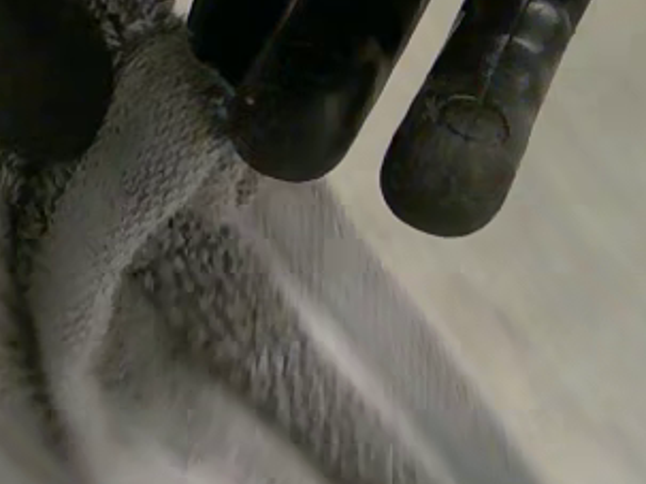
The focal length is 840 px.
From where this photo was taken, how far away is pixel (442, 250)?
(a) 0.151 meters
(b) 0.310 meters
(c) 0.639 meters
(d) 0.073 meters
(c)
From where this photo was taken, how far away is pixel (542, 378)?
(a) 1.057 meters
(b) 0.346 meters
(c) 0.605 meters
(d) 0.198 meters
(c)
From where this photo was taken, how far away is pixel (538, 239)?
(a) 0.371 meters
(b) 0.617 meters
(b)
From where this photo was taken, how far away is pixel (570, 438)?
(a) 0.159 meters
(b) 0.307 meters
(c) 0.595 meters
(c)
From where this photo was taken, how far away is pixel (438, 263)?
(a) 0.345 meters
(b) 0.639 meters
(b)
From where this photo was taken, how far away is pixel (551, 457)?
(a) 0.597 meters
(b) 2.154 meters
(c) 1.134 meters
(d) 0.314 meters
(a)
